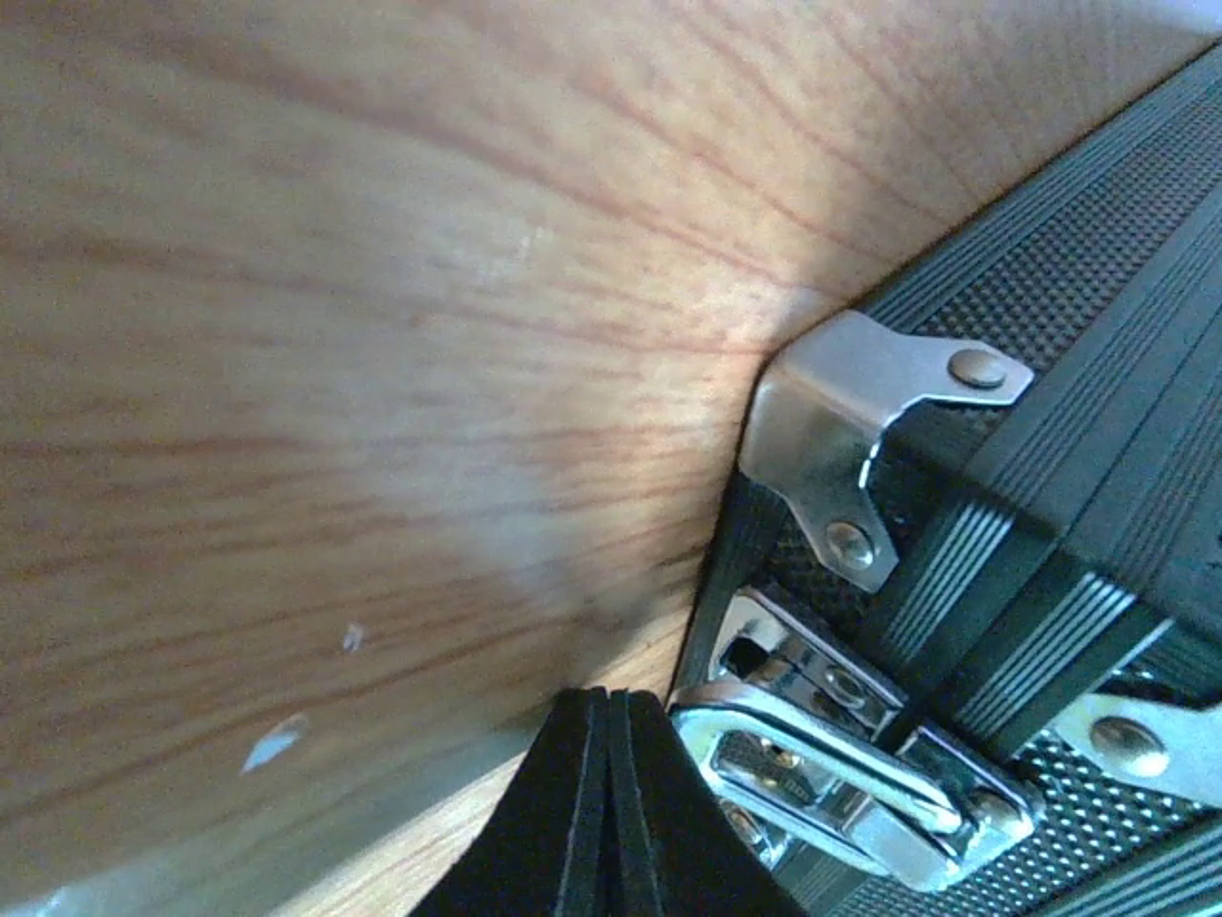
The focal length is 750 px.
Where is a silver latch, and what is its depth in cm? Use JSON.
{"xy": [783, 725], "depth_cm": 8.4}
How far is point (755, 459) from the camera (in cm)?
8.8
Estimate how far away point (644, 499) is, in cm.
7.7
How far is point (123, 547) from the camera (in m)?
0.034
